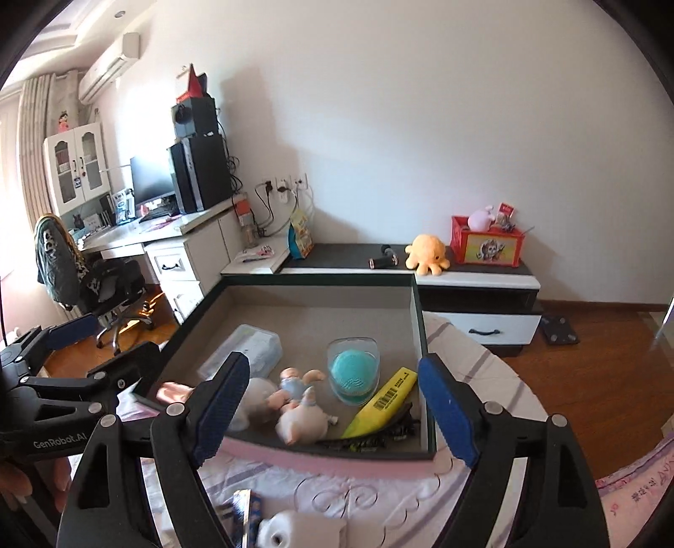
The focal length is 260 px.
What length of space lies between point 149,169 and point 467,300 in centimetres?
189.9

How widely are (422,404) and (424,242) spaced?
2.971 ft

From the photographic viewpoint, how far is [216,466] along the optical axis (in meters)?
0.181

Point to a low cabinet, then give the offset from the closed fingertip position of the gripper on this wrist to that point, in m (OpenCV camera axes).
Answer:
(476,280), offset (0.583, -0.068, 0.807)

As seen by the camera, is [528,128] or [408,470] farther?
[528,128]

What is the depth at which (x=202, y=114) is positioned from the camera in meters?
0.934

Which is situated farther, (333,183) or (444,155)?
(333,183)

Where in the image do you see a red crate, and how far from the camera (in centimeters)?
[487,245], 98.8 centimeters

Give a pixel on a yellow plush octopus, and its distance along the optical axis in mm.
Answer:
(428,253), 999 mm

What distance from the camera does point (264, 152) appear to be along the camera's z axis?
1189mm

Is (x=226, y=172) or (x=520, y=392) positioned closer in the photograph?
(x=520, y=392)

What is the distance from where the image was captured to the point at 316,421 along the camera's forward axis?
0.179 meters

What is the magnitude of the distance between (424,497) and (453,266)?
1.039 m

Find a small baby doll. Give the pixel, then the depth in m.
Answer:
(305,402), 0.186 m

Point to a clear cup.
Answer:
(353,375)

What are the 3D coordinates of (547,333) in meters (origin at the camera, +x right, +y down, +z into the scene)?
(1.217, 0.253, 1.074)

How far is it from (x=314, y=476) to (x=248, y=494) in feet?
0.192

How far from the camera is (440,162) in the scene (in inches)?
40.83

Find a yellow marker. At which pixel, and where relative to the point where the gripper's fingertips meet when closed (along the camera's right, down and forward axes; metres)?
(381, 401), offset (0.043, 0.064, 0.085)

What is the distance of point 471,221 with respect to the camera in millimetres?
1030

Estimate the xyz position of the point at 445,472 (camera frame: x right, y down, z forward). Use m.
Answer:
(0.093, 0.150, 0.158)

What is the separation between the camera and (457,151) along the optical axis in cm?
98.7

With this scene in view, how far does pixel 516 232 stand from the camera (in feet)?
3.148
